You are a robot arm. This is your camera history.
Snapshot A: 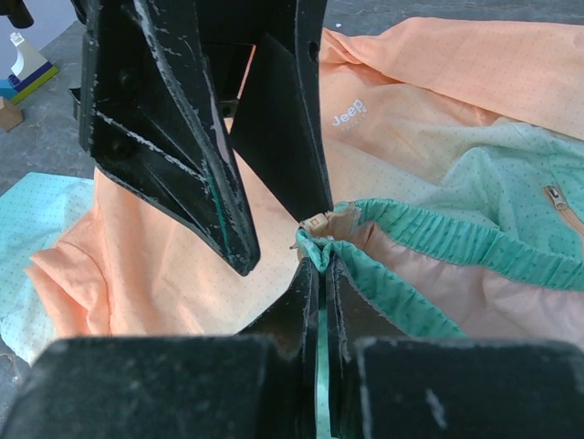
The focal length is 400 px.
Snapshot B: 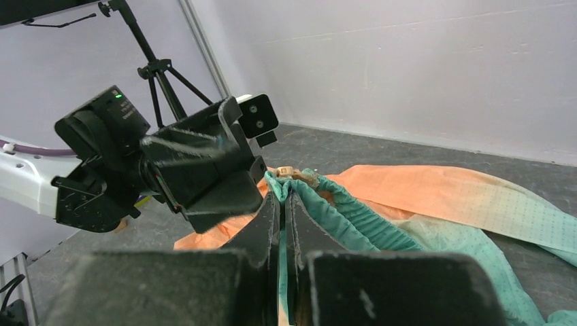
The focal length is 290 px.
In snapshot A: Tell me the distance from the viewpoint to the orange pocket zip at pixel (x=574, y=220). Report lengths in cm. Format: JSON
{"value_cm": 27.7}

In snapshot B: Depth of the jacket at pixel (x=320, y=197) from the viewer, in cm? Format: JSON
{"value_cm": 14.8}

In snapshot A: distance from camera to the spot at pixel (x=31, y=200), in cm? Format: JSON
{"value_cm": 50.2}

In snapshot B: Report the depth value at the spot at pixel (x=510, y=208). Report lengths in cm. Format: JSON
{"value_cm": 39.9}

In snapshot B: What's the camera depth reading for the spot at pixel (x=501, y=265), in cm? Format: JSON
{"value_cm": 34.8}

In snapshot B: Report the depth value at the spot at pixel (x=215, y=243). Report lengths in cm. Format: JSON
{"value_cm": 53.8}

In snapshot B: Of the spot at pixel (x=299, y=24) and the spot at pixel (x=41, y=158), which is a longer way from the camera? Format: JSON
{"value": "spot at pixel (x=299, y=24)"}

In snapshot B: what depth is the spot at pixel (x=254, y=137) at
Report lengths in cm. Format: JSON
{"value_cm": 33.6}

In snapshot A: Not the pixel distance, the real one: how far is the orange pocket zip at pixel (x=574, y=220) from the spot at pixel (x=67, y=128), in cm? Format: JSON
{"value_cm": 59.9}

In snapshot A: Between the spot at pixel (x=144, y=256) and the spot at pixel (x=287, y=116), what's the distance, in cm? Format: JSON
{"value_cm": 27.2}

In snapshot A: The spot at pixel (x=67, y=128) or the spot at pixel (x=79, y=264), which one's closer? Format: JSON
{"value": "spot at pixel (x=79, y=264)"}

